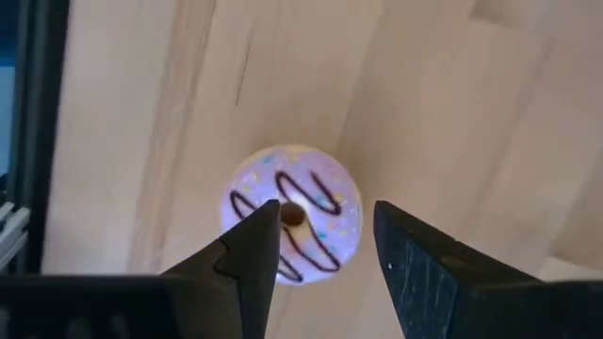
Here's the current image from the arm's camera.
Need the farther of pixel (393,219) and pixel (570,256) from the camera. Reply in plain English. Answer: Pixel (570,256) lies farther out.
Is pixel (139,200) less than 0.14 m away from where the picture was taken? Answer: No
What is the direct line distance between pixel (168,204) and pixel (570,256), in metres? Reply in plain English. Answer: The distance is about 0.249 m.
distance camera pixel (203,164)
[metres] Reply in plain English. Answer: About 0.196 m from the camera.
